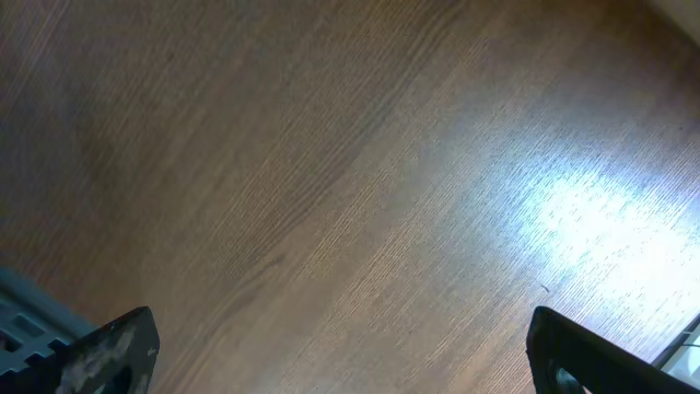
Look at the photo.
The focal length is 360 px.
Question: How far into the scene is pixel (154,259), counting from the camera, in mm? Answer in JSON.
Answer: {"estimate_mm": 337}

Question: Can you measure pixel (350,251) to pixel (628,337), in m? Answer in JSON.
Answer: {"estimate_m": 0.303}

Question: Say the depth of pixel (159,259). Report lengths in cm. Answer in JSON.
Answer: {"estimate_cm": 33.7}

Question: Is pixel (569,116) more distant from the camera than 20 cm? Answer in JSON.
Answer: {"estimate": true}

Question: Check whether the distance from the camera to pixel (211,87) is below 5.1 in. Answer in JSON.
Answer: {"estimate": false}

